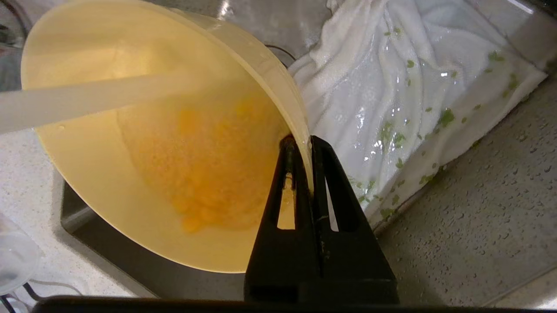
Work out how far the surface at column 365, row 14 is from the camera's viewpoint. The picture puts the surface at column 365, row 14 at a depth of 32.2cm.
depth of the surface at column 39, row 154 The camera sees the surface at column 39, row 154 at a depth of 30.0cm.
Say the depth of the surface at column 48, row 201. The surface at column 48, row 201 sits 33.1cm from the camera.
What distance is the surface at column 375, row 87 from the camera at? The z-distance from the camera to the surface at column 375, row 87 is 35.2cm.
Could you work out the distance between the surface at column 429, row 34 and the surface at column 375, row 87? distance from the surface at column 429, row 34 to the surface at column 375, row 87 is roughly 8.1cm
Is the surface at column 429, row 34 set back farther from the camera than the surface at column 526, row 211? Yep
In three-dimensional space, how far apart are the surface at column 39, row 154 and the surface at column 526, row 211? The distance of the surface at column 39, row 154 from the surface at column 526, row 211 is about 47.3cm.
Work out how far the surface at column 48, row 201 is from the surface at column 365, row 14. From the surface at column 48, row 201 to the surface at column 365, row 14 it is 43.4cm.
